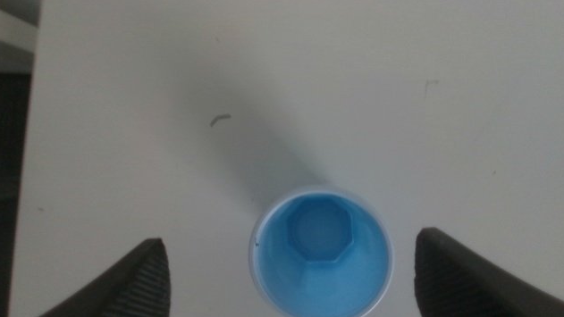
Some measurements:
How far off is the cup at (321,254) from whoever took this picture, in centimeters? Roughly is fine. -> 27
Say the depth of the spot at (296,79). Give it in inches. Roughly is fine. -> 11
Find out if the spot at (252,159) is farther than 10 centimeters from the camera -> Yes.
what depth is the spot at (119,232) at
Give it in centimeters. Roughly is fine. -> 29
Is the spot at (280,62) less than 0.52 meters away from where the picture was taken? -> Yes.
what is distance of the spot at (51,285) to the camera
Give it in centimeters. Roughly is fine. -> 29
